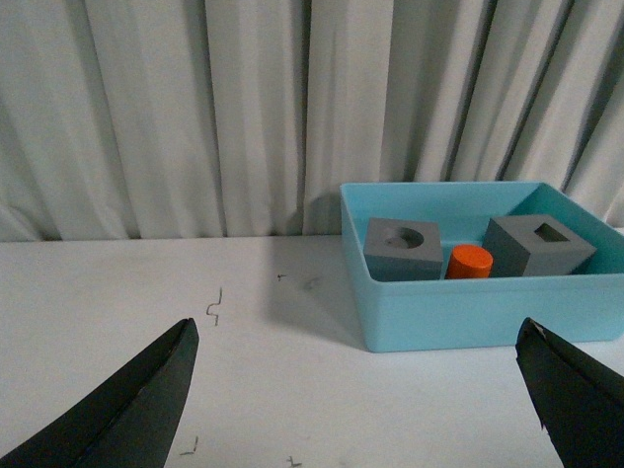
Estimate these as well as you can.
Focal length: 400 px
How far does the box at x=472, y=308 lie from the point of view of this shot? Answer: 387 mm
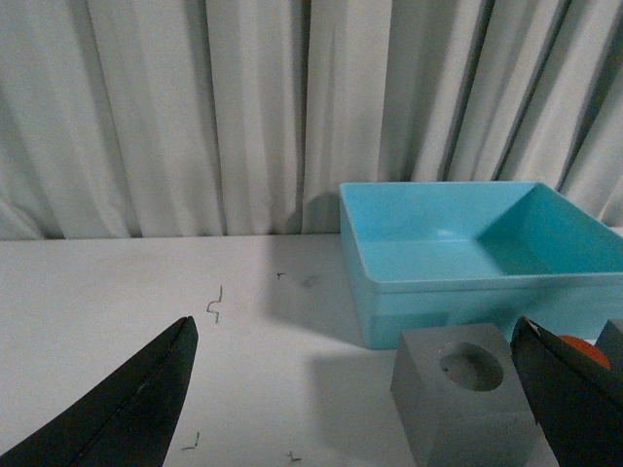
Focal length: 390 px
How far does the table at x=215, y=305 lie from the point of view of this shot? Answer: 492 mm
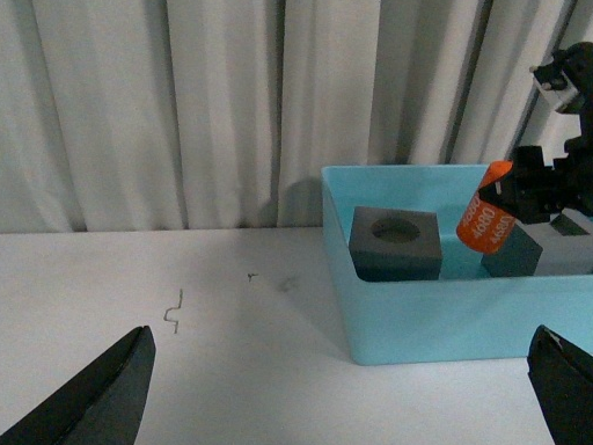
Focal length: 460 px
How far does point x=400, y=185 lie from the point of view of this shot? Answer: 586 mm
